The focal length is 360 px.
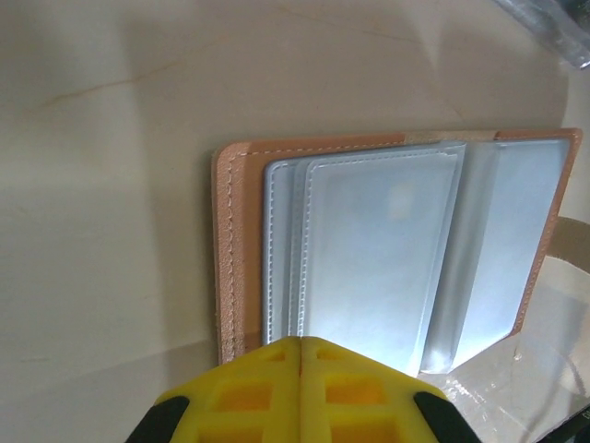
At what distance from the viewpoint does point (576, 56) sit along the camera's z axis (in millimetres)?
143

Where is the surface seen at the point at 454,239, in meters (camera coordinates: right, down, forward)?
(0.056, 0.007, 0.128)

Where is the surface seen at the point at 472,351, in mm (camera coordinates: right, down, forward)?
(79, 58, 161)

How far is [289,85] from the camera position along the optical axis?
0.291 ft

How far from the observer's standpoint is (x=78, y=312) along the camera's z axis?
0.083 meters

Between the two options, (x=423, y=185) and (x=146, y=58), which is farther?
(x=423, y=185)

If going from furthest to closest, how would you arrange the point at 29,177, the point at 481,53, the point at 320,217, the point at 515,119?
the point at 515,119, the point at 481,53, the point at 320,217, the point at 29,177

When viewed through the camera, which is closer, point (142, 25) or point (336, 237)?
point (142, 25)

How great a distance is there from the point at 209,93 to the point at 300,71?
2.4 cm

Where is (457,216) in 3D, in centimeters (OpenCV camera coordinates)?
(5.6, -0.2, 12.4)

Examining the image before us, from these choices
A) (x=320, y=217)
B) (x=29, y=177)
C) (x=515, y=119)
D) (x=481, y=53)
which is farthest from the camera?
(x=515, y=119)

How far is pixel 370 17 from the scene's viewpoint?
0.306 ft

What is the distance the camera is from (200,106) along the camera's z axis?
8.0 centimetres

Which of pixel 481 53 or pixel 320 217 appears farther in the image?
pixel 481 53

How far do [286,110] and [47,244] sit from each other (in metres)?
0.061

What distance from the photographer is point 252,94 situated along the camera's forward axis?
0.085m

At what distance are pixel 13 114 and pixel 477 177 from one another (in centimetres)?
12.6

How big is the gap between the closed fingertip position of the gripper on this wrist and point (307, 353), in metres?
0.015

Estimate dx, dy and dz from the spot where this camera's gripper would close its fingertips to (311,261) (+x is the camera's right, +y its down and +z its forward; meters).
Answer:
(0.003, -0.024, 0.004)

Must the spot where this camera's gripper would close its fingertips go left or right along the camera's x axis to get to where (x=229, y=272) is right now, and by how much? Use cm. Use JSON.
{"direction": "left", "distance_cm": 1.9}

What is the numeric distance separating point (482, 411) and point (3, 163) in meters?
0.263

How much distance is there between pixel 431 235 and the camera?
0.119 metres

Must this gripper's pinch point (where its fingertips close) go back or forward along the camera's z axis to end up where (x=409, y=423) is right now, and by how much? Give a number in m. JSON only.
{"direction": "back", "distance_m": 0.038}

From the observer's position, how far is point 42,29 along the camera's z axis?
6.3 centimetres

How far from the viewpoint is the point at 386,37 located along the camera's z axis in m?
0.098

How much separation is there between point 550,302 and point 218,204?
221 mm
